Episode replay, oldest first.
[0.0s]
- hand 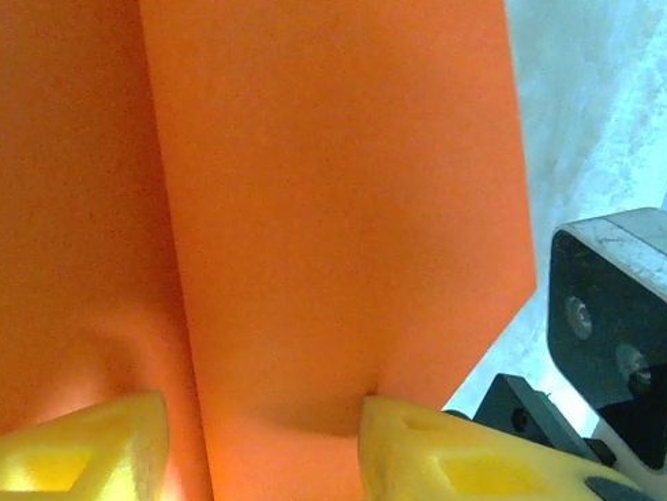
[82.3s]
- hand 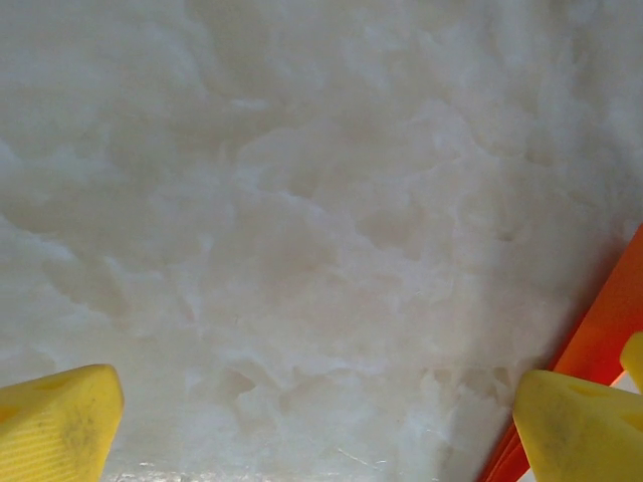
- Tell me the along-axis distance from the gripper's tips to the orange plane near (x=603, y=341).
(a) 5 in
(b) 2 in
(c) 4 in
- (c) 4 in
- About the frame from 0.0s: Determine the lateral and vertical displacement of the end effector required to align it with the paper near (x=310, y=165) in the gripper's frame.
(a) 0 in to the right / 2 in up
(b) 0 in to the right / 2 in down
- (a) 0 in to the right / 2 in up
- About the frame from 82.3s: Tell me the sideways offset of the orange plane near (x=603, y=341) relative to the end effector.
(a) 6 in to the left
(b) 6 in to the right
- (b) 6 in to the right
